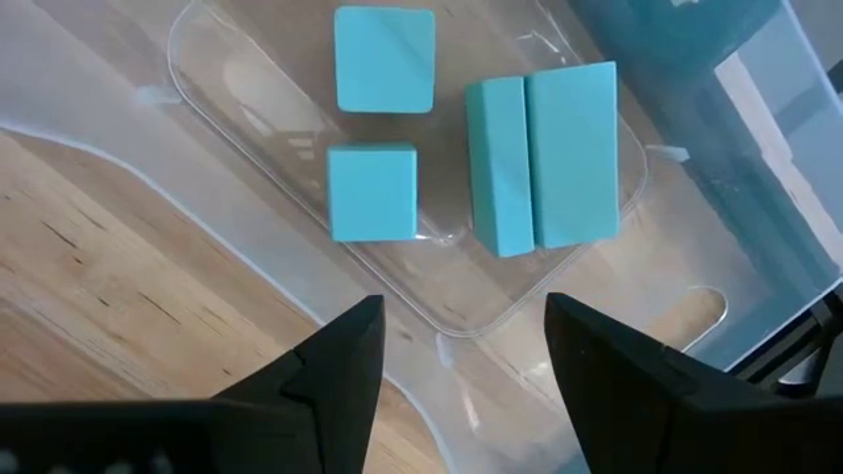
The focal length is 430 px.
**Question:** Does a 0.6 inches opening suffice to grasp the small blue cube @ (370, 169) across its width?
**Answer:** nope

**Question:** Give the depth of the small blue cube @ (370, 169) relative to the camera. (Unit: inches)
**Answer:** 5.5 inches

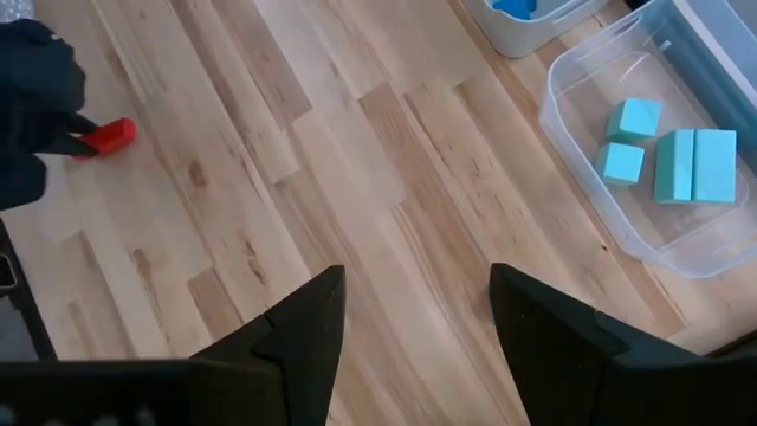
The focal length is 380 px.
**Question:** Give the depth of the blue block @ (674, 167) relative to the camera. (Unit: inches)
**Answer:** 12.8 inches

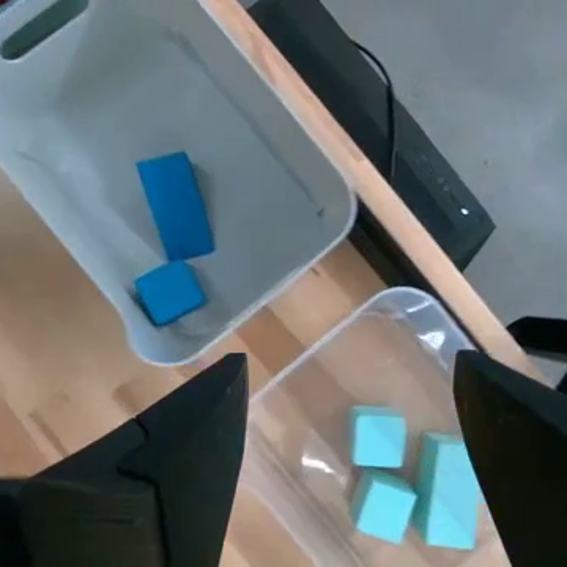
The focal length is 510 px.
**Question:** Give the depth of the blue cube @ (170, 296) relative to the camera. (Unit: inches)
**Answer:** 11.8 inches

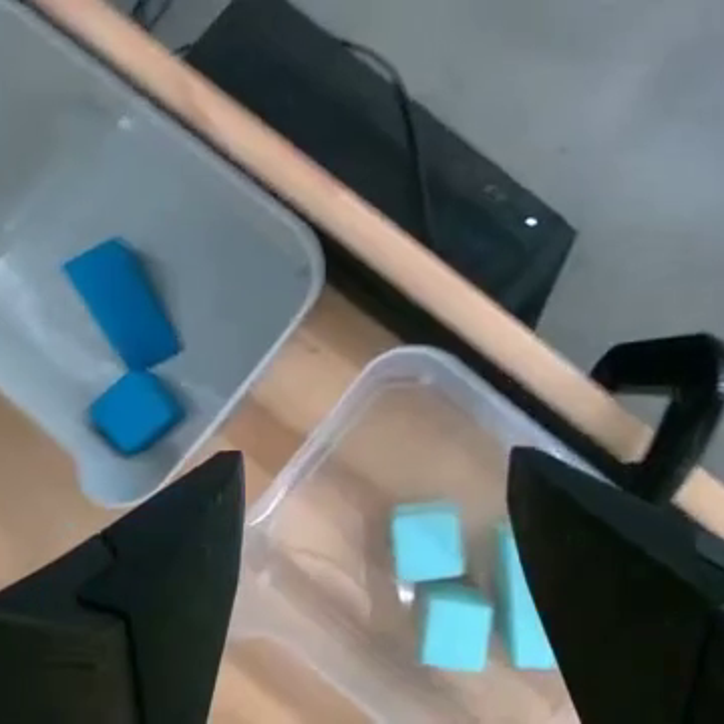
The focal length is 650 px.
**Question:** Give the depth of the blue block @ (105, 272) relative to the camera. (Unit: inches)
**Answer:** 12.6 inches

